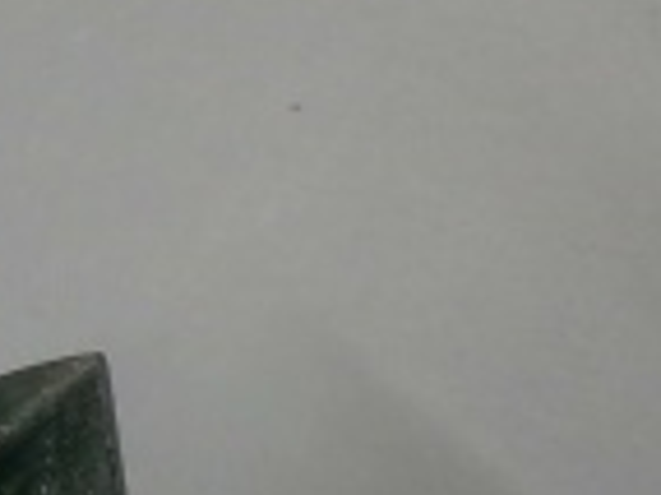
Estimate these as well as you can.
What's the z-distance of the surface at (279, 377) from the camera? 12.8 cm
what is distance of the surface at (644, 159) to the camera 12.9 cm
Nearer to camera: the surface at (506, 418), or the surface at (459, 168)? the surface at (506, 418)
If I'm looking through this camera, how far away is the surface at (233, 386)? 12.9 cm
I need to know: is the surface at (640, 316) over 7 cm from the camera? yes
